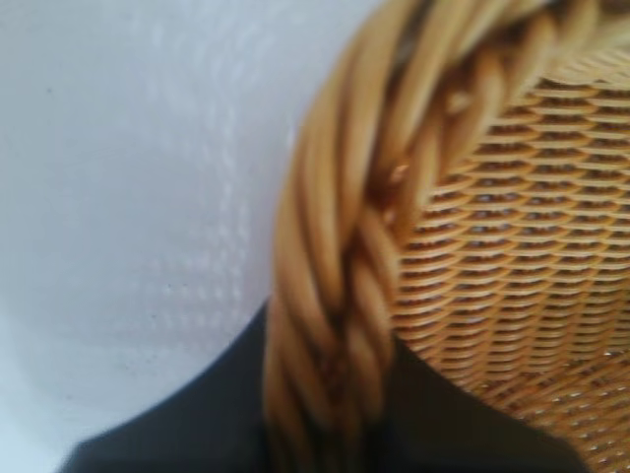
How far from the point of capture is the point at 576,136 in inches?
6.41

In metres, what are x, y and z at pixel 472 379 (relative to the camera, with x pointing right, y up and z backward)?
(0.057, -0.059, -0.191)

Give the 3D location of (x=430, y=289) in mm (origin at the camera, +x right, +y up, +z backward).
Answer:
(36, -22, -168)

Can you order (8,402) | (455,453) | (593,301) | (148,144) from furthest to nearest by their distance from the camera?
(593,301) → (8,402) → (148,144) → (455,453)

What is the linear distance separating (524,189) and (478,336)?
0.179 feet

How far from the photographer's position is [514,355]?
0.627ft

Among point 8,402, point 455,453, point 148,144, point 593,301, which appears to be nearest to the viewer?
point 455,453

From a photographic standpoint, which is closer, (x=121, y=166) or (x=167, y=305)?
(x=121, y=166)

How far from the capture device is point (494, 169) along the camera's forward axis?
158 millimetres

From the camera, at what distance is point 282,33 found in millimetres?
136

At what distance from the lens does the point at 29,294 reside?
5.73 inches

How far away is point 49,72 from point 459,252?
0.415 feet

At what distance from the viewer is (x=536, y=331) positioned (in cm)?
19.1

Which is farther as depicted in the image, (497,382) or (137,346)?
(497,382)

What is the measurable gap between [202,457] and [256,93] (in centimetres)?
10.6

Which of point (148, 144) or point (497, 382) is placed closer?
point (148, 144)

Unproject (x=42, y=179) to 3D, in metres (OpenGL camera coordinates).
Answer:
(-0.073, 0.011, -0.134)

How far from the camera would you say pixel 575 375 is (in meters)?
0.199

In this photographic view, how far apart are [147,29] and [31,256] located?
0.070m

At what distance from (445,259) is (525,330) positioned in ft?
0.165

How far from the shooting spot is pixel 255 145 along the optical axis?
5.80 inches

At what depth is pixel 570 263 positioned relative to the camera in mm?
181
